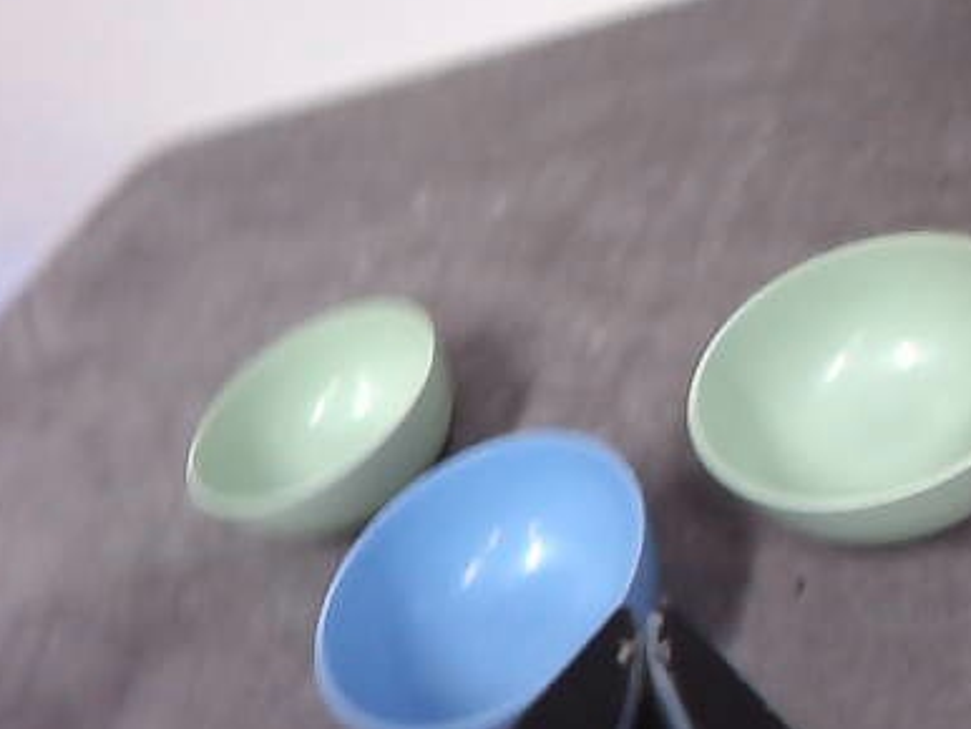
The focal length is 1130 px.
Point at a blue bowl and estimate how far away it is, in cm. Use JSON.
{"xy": [489, 571], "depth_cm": 48.1}
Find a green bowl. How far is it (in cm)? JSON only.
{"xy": [869, 398], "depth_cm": 46.5}
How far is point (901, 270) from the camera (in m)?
0.45
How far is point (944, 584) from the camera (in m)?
0.40
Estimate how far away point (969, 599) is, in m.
0.39
